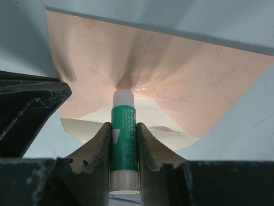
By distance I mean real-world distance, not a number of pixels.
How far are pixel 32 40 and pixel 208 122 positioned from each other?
0.177 metres

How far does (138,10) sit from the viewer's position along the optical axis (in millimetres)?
112

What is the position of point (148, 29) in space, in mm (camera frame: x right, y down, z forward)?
(8, -48, 121)

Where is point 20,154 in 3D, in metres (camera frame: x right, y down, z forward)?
(-0.080, 0.035, 0.119)

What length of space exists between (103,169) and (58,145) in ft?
0.588

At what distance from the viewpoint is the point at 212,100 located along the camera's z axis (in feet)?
0.563

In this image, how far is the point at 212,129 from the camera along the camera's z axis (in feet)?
0.679

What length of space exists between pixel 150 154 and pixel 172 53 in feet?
0.264

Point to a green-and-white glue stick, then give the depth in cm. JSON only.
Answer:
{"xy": [123, 124], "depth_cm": 13.2}

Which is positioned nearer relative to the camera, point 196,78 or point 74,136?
point 196,78

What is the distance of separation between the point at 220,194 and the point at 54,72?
0.148 m

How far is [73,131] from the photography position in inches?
8.35

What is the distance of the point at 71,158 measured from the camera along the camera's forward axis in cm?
7.4

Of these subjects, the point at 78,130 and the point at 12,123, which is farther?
the point at 78,130

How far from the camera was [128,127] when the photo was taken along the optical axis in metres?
0.133

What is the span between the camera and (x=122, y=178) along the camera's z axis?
0.374 ft

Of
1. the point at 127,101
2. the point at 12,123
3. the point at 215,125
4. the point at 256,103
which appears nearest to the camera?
the point at 12,123

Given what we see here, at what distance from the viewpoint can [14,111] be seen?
0.362 ft
